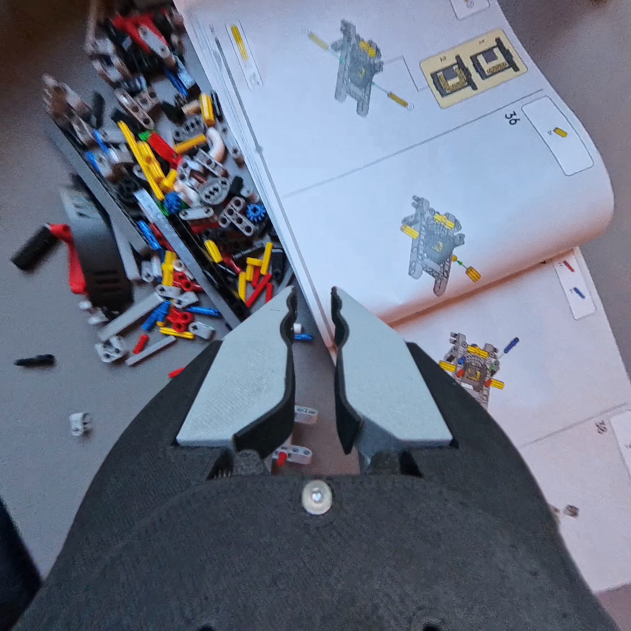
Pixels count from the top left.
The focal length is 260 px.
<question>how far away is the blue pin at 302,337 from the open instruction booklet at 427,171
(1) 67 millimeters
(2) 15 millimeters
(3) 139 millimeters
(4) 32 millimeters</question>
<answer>(3) 139 millimeters</answer>
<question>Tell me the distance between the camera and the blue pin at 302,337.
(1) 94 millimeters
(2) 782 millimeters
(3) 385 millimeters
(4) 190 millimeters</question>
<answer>(4) 190 millimeters</answer>
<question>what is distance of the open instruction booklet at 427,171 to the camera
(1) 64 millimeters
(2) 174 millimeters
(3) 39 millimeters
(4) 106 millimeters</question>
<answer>(2) 174 millimeters</answer>
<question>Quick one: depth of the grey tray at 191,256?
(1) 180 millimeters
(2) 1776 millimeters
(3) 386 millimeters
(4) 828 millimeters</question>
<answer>(1) 180 millimeters</answer>
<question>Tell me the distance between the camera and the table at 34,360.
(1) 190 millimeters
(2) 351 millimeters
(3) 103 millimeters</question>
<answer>(1) 190 millimeters</answer>
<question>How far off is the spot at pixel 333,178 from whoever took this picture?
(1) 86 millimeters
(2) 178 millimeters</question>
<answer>(2) 178 millimeters</answer>
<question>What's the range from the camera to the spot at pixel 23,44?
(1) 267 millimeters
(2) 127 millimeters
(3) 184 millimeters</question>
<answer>(3) 184 millimeters</answer>
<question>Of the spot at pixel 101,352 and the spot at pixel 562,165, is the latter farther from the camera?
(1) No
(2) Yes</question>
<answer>(1) No</answer>
